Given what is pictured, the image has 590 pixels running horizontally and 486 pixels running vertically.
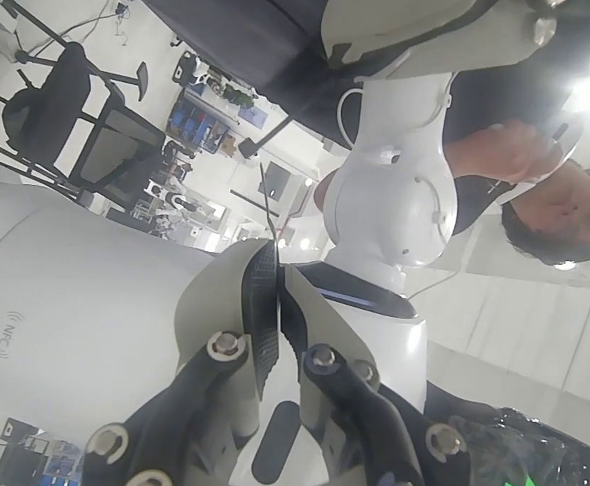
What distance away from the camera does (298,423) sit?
25.1cm

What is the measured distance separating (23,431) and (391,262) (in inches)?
178.46

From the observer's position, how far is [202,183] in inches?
201.01

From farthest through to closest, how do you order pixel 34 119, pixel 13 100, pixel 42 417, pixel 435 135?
pixel 13 100 → pixel 34 119 → pixel 435 135 → pixel 42 417

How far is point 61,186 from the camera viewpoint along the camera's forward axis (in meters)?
1.324

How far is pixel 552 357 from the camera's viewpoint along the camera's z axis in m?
4.489

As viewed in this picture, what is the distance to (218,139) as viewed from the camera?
16.988 feet

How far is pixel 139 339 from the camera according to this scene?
0.829ft

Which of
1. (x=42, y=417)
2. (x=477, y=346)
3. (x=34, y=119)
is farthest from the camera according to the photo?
(x=477, y=346)

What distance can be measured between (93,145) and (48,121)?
306 millimetres

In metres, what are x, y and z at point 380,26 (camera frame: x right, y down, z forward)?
(0.018, -0.044, 0.073)

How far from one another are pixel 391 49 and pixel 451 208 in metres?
0.320

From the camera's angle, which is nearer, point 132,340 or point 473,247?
point 132,340

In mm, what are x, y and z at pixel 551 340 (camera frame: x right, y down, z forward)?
(3505, 1324, 4537)

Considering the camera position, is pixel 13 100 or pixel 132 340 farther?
pixel 13 100

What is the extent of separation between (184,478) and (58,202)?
33.8cm

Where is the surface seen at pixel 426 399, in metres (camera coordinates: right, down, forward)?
(0.160, 0.190, 0.402)

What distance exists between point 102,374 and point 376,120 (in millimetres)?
333

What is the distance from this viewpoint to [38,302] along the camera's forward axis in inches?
9.45

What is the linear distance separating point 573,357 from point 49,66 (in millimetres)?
6065

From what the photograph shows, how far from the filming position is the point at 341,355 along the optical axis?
8.3 centimetres

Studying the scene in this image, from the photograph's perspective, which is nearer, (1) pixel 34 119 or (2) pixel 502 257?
(1) pixel 34 119

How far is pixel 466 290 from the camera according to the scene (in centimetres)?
520.1
